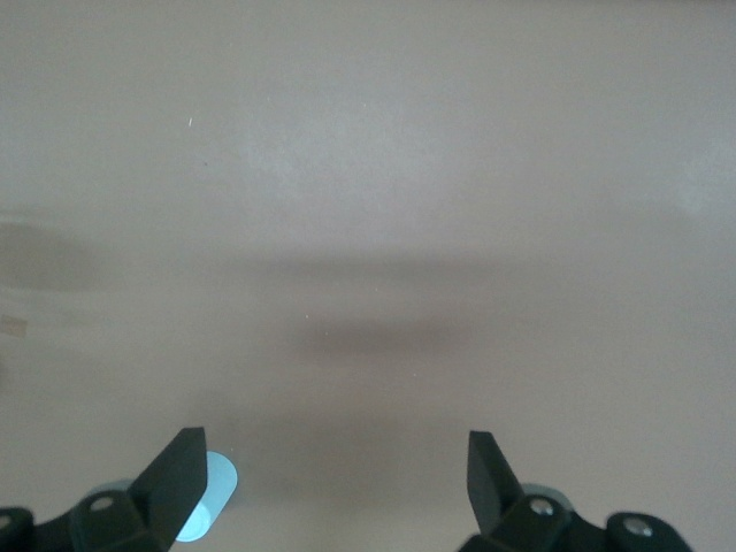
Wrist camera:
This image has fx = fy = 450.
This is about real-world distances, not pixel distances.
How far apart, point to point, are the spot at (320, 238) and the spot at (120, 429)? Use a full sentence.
The actual distance between the spot at (320, 238) and the spot at (120, 429) is close to 35 centimeters.
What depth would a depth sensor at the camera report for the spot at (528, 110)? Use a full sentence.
From the lens, the spot at (528, 110) is about 52 centimeters away.
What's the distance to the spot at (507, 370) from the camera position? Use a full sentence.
The estimated depth of the spot at (507, 370) from the camera is 57 centimeters.
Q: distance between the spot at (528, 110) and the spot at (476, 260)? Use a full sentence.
The direct distance between the spot at (528, 110) and the spot at (476, 260) works out to 19 centimeters.
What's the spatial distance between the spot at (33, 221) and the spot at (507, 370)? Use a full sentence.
Taking depth into account, the spot at (33, 221) and the spot at (507, 370) are 60 centimeters apart.
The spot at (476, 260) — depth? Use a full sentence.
Relative to the camera, the spot at (476, 260) sits at a depth of 55 centimeters.
